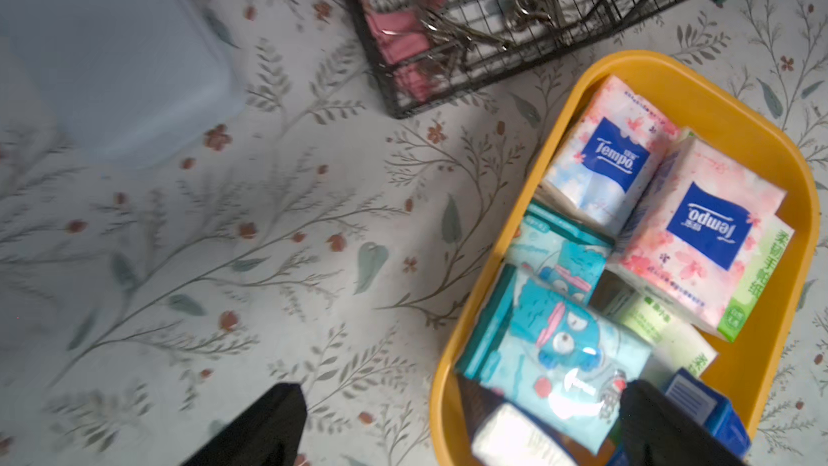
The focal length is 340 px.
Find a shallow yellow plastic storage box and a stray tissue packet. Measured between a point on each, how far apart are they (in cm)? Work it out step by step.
Shallow yellow plastic storage box: pixel (689, 98), depth ≈ 20.2 cm
Stray tissue packet: pixel (555, 248), depth ≈ 17.9 cm
Gap across the image ≈ 12.0 cm
Depth gap = 20.2 - 17.9 = 2.3 cm
Distance = sqrt(gap across the image^2 + depth gap^2) = sqrt(12.0^2 + 2.3^2) = 12.2 cm
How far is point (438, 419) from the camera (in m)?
0.157
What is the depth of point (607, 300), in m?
0.195
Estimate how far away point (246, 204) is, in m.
0.216
